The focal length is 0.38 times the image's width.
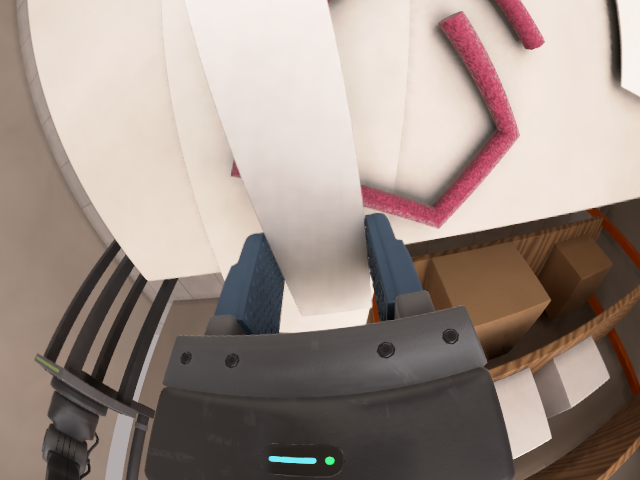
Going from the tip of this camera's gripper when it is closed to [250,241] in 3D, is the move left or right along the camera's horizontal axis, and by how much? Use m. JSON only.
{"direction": "left", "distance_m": 0.034}

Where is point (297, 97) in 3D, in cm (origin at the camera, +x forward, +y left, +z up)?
(7.9, 0.8, 5.2)

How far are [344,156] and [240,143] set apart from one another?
42 mm

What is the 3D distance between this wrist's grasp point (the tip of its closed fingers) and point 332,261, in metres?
0.009

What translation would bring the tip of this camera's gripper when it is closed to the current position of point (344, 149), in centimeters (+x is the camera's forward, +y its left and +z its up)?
(-3.8, -1.0, 4.2)

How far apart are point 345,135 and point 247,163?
0.042 metres

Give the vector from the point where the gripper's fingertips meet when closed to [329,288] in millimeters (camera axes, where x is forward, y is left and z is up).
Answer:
(17, -6, -24)

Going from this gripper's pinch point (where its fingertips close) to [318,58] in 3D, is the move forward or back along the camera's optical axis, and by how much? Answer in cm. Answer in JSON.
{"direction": "back", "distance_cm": 6.1}

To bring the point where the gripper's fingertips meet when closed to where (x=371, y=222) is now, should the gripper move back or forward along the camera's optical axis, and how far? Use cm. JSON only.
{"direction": "back", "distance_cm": 2.1}

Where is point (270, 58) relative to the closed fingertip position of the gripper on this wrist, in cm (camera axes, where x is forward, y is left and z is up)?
(-6.2, 1.8, 7.0)

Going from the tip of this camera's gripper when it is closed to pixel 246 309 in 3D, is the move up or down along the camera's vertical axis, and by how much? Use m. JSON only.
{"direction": "down", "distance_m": 0.020}

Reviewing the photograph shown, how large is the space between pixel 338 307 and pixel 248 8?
0.169m

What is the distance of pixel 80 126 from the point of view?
0.135m

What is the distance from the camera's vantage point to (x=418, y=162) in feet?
0.583

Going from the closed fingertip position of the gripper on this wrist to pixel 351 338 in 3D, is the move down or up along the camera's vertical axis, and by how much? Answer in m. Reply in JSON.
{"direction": "down", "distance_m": 0.020}

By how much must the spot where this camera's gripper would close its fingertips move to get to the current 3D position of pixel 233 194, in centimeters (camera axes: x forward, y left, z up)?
(6.0, 7.1, 4.3)

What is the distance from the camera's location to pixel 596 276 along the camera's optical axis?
0.554 meters

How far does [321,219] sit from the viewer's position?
11.5 centimetres

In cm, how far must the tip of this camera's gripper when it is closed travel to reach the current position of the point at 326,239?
1.1

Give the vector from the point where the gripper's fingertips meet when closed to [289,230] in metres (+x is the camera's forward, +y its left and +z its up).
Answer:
(-0.012, 0.015, 0.011)
